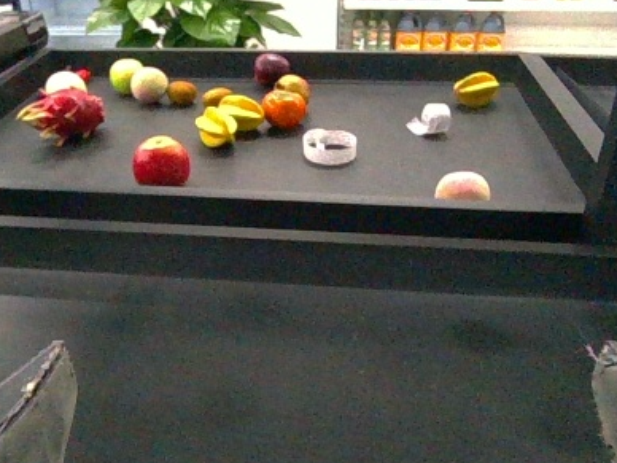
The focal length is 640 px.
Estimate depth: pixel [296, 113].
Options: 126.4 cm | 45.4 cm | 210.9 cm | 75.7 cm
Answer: 126.4 cm
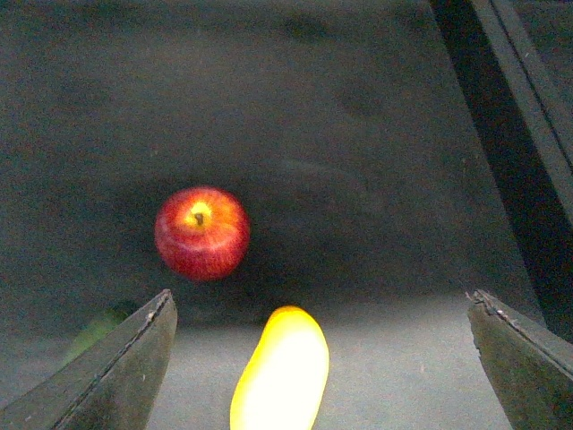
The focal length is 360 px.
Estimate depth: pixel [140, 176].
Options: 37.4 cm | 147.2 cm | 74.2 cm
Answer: 37.4 cm
